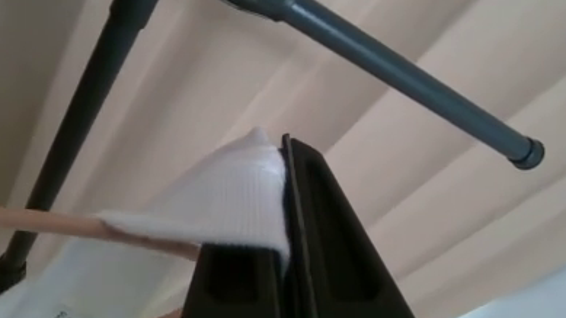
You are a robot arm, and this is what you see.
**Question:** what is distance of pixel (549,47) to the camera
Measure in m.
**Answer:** Approximately 0.546 m.

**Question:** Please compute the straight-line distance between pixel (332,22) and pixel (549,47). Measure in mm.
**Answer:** Approximately 386 mm.

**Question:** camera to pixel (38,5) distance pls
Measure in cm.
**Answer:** Approximately 48.8 cm.

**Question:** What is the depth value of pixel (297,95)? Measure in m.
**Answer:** Approximately 0.603 m.

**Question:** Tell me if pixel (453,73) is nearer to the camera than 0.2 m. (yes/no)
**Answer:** No.

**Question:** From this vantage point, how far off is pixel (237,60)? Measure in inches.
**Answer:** Approximately 22.2 in.

